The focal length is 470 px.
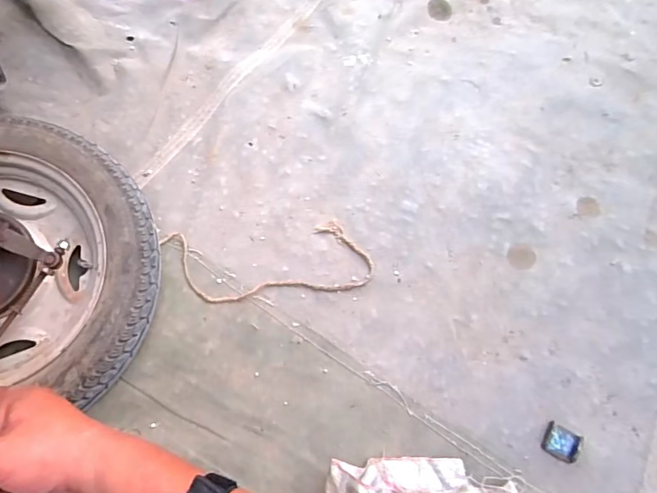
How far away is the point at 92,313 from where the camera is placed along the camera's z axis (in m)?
0.55

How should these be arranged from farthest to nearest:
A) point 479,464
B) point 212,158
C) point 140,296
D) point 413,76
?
point 413,76
point 212,158
point 479,464
point 140,296

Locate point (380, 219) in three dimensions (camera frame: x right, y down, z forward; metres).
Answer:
(0.078, -0.044, 0.771)

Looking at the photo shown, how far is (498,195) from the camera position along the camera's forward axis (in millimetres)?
842

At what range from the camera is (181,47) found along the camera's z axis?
0.85 metres

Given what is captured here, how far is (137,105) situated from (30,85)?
22.1cm

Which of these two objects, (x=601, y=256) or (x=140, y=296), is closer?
(x=140, y=296)

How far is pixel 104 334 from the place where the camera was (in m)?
0.54

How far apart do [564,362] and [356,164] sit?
1.369 feet

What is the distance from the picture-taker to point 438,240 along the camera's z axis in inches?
30.45

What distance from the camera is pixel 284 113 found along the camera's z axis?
827 millimetres

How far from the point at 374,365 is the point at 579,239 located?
39.6 cm

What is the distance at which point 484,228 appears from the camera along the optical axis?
0.80m

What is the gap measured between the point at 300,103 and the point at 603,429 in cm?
66.3

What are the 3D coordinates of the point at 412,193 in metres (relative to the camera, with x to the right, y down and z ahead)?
(0.133, -0.089, 0.802)

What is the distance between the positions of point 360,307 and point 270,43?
55.2 cm

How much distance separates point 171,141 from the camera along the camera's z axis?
775 mm

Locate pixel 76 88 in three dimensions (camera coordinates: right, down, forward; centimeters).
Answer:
(-45.5, -28.6, 78.0)

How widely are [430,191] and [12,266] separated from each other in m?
0.64

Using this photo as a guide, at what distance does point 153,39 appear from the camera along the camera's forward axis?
33.22 inches

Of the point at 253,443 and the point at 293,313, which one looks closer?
the point at 253,443

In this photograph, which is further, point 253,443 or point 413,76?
point 413,76

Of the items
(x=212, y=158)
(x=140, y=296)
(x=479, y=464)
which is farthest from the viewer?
(x=212, y=158)
